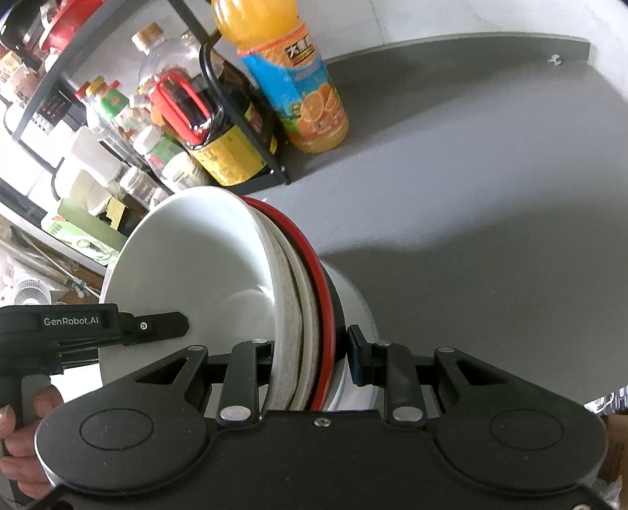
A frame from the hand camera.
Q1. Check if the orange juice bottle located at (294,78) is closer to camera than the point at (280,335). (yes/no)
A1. No

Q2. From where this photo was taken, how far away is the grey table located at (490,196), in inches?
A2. About 10.4 in from the camera.

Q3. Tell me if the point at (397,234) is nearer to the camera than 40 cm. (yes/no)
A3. Yes

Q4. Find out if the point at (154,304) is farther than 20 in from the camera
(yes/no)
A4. No

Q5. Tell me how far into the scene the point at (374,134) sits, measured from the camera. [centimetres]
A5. I'd say 35.2 cm.

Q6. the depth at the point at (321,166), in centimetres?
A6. I'd estimate 36.0 cm.

